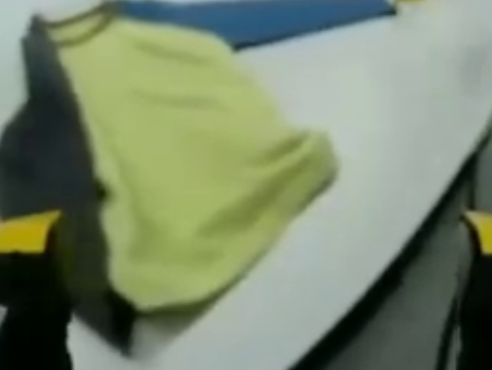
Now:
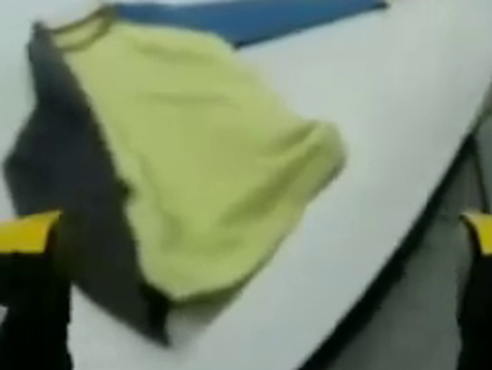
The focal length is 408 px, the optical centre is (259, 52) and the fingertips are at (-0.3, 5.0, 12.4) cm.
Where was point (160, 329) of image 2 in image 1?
[125, 338]
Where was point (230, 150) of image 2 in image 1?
[217, 156]
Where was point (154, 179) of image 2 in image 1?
[133, 183]
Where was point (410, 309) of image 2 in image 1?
[405, 319]
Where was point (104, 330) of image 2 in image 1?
[78, 336]
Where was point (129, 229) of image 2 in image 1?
[102, 234]
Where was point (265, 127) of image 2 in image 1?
[255, 134]
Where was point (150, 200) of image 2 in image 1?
[126, 205]
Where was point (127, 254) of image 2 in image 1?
[97, 259]
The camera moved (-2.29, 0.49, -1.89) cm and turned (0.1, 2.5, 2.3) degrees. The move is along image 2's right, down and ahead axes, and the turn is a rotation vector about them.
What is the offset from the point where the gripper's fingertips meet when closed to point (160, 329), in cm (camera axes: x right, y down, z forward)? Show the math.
Match in image 1: (125, 338)
Lens distortion: too large to triangulate
Depth by eye ~ 23.3 cm
Right of the camera ~ -7.0 cm
Down from the camera ~ 19.6 cm
From the fingertips = (right, down, depth) - fingertips = (-7.0, 19.6, 23.3) - (-0.3, 5.0, 12.4) = (-6.7, 14.6, 10.9) cm
Is that point where the fingertips would close? no
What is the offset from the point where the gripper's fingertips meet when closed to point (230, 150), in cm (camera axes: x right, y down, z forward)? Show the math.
Match in image 1: (217, 156)
Lens distortion: small
With the camera's turn undone = (217, 156) rotated by (-0.1, -2.5, -2.3) degrees = (203, 159)
Disparity in x = 203 - 230 = -27 px
Pixels from centre = 203 - 259 = -56 px
Depth = (focal length * move right - pixels from centre * move ahead) / disparity = (408 * (-2.29) - (-56) * (-1.89)) / (-27) = (-934.32 - 105.84) / (-27) = -1040.16 / (-27) = 38.5 cm
Right of the camera ~ -2.8 cm
Down from the camera ~ 9.5 cm
From the fingertips = (right, down, depth) - fingertips = (-2.8, 9.5, 38.5) - (-0.3, 5.0, 12.4) = (-2.5, 4.5, 26.1) cm
Is that point where the fingertips would close? no
